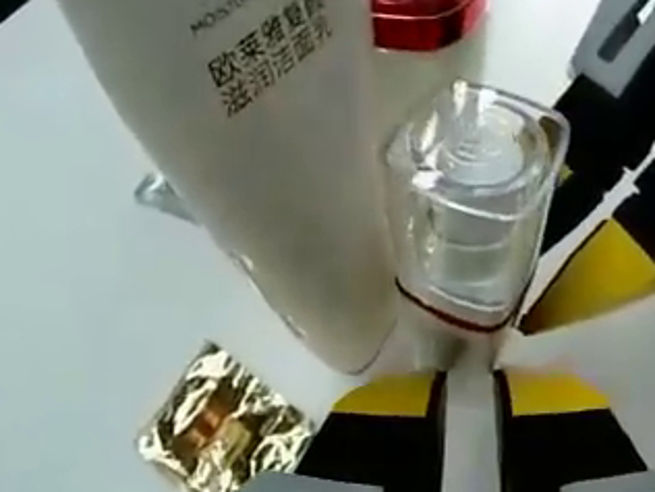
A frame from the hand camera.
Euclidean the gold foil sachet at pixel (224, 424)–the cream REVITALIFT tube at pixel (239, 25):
16 cm
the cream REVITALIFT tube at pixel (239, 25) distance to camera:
5 cm
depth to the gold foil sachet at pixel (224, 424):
17 cm
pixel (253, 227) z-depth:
7 cm
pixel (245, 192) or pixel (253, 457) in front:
Pixel (245, 192)
